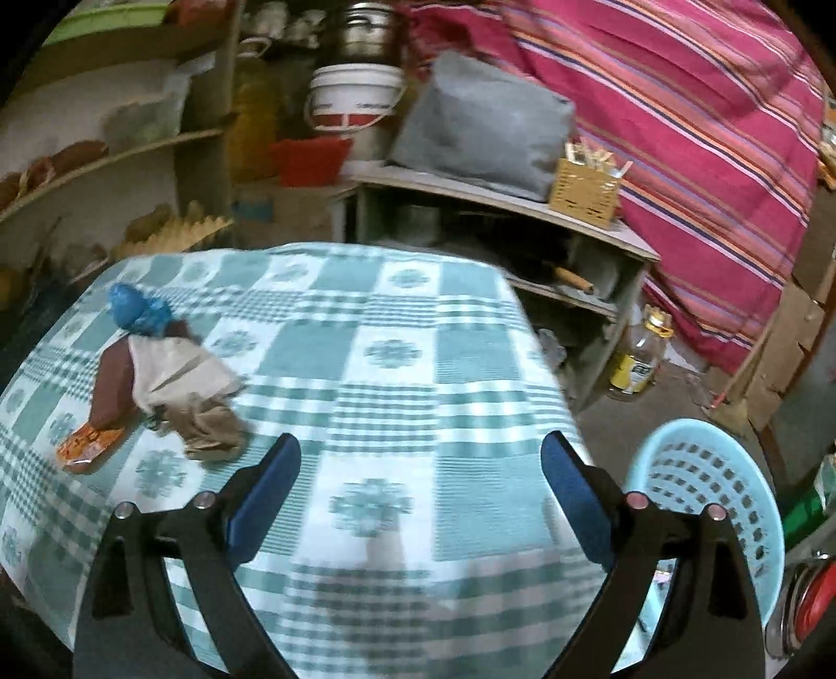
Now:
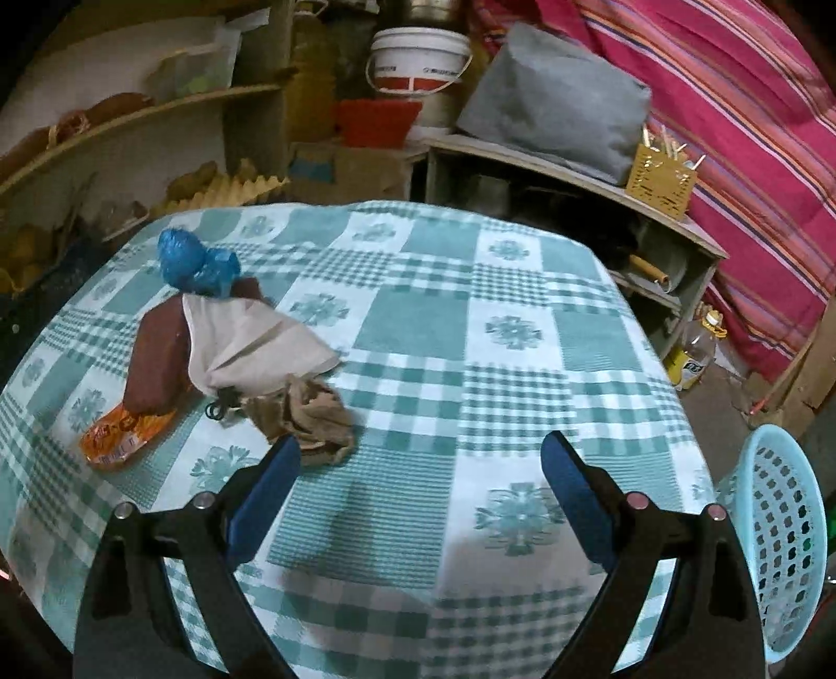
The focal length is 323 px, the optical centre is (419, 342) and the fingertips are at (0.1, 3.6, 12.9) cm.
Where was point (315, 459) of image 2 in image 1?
[212, 454]
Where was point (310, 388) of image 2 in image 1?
[208, 403]
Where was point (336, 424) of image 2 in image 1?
[229, 430]
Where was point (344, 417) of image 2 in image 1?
[233, 424]
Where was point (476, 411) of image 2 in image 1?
[344, 421]
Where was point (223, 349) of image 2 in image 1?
[157, 377]
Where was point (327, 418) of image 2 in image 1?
[221, 424]
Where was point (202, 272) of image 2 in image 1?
[142, 318]
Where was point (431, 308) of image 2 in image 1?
[324, 338]
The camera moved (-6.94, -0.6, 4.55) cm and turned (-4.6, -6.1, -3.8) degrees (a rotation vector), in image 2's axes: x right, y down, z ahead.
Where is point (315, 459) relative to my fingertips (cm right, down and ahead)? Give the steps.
Match in image 1: (212, 454)
Lens distortion: too large to triangulate
Depth ≈ 14.8 cm
Right of the camera ≈ -5.2 cm
Down from the camera ≈ 5.8 cm
Offset = (right, down, depth) - fingertips = (-5.2, 5.8, 14.8) - (0.1, 3.6, 12.9) = (-5.3, 2.2, 1.9) cm
Would closing now pinch that exact spot? no
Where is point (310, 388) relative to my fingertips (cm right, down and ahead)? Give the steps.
Match in image 1: (208, 403)
Lens distortion: too large to triangulate
Depth ≈ 15.1 cm
Right of the camera ≈ -5.3 cm
Down from the camera ≈ 2.3 cm
Offset = (right, down, depth) - fingertips = (-5.3, 2.3, 15.1) - (0.1, 3.6, 12.9) = (-5.4, -1.3, 2.2) cm
Would closing now pinch that exact spot? no
